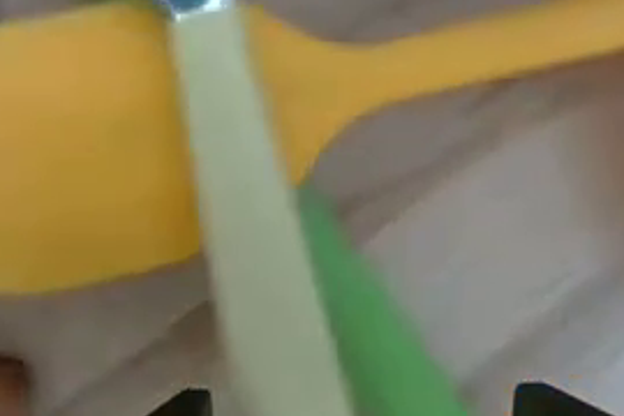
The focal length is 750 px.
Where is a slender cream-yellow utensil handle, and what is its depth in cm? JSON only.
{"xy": [273, 327], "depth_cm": 9.7}
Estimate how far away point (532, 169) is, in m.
0.145
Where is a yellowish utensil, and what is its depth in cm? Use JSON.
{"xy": [21, 112], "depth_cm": 9.5}
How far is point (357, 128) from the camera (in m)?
0.131
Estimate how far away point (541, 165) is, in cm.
14.5
